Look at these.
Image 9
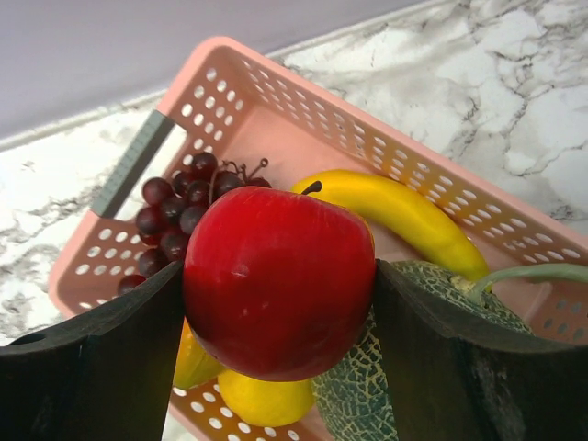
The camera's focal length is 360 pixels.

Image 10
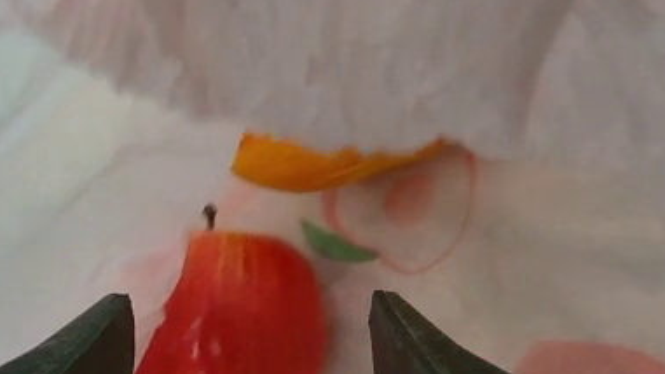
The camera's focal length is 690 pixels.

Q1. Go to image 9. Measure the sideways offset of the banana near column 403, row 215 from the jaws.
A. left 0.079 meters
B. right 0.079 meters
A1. B.

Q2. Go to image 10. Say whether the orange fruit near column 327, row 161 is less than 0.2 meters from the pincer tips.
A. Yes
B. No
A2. A.

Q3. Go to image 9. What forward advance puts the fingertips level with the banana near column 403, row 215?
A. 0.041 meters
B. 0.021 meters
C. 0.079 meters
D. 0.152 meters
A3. C.

